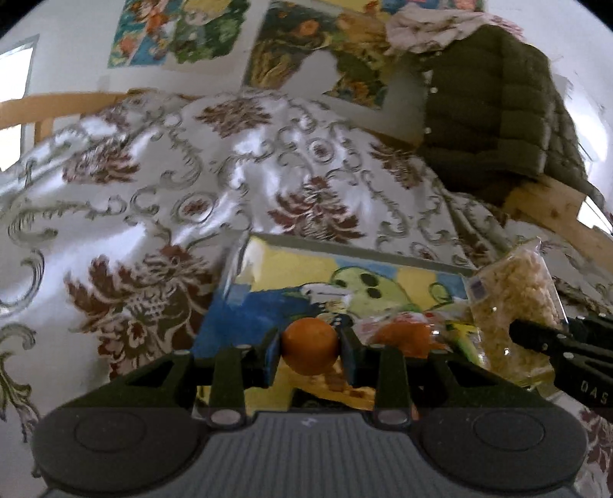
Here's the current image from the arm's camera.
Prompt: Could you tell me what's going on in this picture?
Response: A black gripper holds a round orange item in front of a colourful cartoon-printed tray, while another black gripper at the right holds a clear packet. Behind them is furniture covered in pale fabric with a brown floral pattern. A dark quilted jacket hangs at the back, and colourful pictures are on the wall.

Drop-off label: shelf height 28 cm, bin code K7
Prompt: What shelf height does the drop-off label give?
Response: The label gives a shelf height of 28 cm.

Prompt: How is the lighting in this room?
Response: Bright daylight, with a softly shadowed foreground

Prompt: Is the point at 236,151 nearer to the point the photo was taken from than the point at 147,284? (yes/no)
Response: no

Prompt: ok so the grey tray seen at 345,247 and the small orange fruit seen at 309,351, which one is further away from the camera in this shot
Answer in a sentence.
Response: The grey tray is the farther one.

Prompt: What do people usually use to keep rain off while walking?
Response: An umbrella

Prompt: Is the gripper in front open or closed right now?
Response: Closed around a round orange item

Prompt: Give me the range from the camera to the orange packet seen at 402,337. Measure in centimetres. Answer in a sentence.
Response: I'd say 23 cm.

Prompt: How far does the camera sit from the dark green quilted jacket seen at 490,111? Measure in centimetres. Answer in a sentence.
Response: That's 59 cm.

